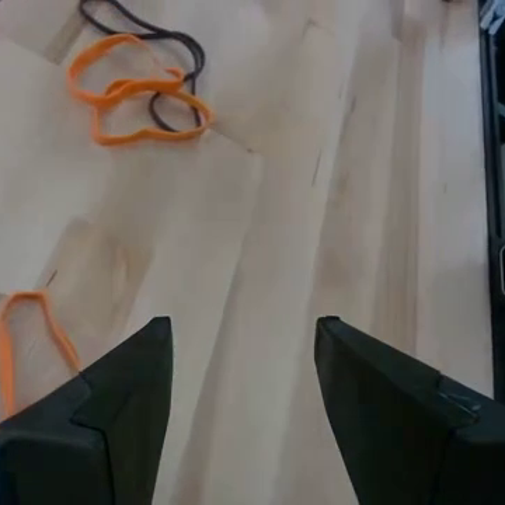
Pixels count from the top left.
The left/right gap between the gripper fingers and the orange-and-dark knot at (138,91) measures 49 mm to the left.
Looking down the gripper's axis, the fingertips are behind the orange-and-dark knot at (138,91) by 181 mm.
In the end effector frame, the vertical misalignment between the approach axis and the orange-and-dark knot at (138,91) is 56 mm up.
